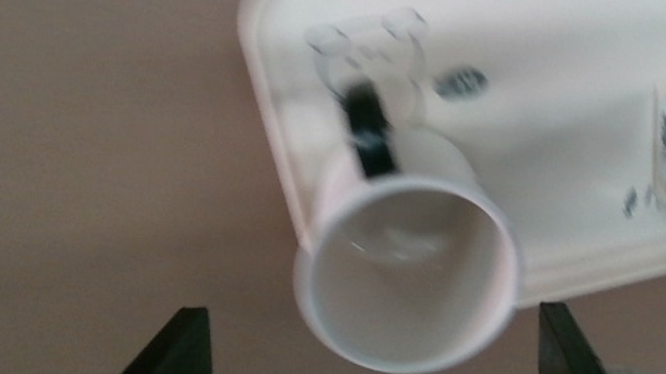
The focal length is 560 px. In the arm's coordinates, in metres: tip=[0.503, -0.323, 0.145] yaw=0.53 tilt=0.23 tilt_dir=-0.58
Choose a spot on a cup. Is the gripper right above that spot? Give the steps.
Cup: at (406, 276)
Where the gripper would land: (370, 208)
Offset right in the image ~ 0.020 m
Offset up in the image ~ -0.078 m
Image right, in the arm's axes = (cos(yaw), sin(yaw)) = (cos(0.53), sin(0.53)) = (0.863, 0.506)
Image up, in the arm's axes = (-sin(yaw), cos(yaw)) = (-0.506, 0.863)
Move = offset right * image right + offset up * image up = 0.020 * (0.863, 0.506) + (-0.078) * (-0.506, 0.863) = (0.057, -0.057) m
Goal = tip + move = (0.503, -0.323) + (0.057, -0.057) = (0.560, -0.380) m
Distance to move = sqrt(0.057**2 + (-0.057)**2) = 0.081 m
Lined up (within 0.02 m)? 0.081 >= 0.02, so no
